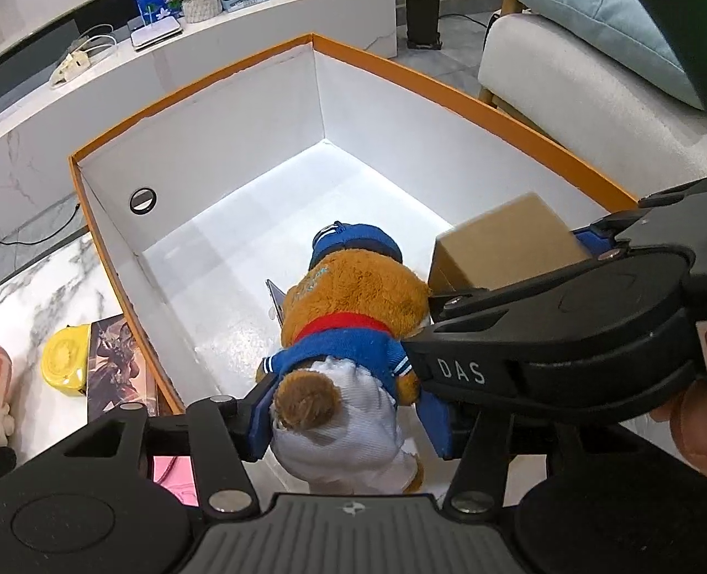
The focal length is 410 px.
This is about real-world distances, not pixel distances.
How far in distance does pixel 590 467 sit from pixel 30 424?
35.9cm

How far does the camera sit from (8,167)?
2.760 ft

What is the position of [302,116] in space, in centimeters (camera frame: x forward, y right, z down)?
(34.6, -4.6, -15.3)

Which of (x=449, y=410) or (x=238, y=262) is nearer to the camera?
(x=449, y=410)

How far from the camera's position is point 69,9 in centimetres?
81.0

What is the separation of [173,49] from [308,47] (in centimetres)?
90.0

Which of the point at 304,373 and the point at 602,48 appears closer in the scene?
the point at 304,373

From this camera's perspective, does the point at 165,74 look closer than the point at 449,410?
No

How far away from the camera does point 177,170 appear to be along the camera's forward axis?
296 mm

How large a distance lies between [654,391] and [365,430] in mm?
82

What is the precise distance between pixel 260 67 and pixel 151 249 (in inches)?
6.94

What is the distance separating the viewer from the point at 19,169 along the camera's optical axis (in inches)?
34.26

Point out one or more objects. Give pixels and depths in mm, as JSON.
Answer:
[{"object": "brown box", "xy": [507, 240], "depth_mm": 161}, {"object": "picture card", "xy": [116, 361], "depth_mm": 242}, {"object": "teddy bear", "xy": [352, 300], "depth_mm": 156}, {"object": "white-lined orange box", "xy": [185, 107], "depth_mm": 264}]

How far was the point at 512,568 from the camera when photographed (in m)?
0.044

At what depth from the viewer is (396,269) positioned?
0.169 metres

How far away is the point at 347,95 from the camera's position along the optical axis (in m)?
0.308

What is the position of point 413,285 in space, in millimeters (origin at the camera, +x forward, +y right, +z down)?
(167, 25, -1)

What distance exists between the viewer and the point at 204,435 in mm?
83
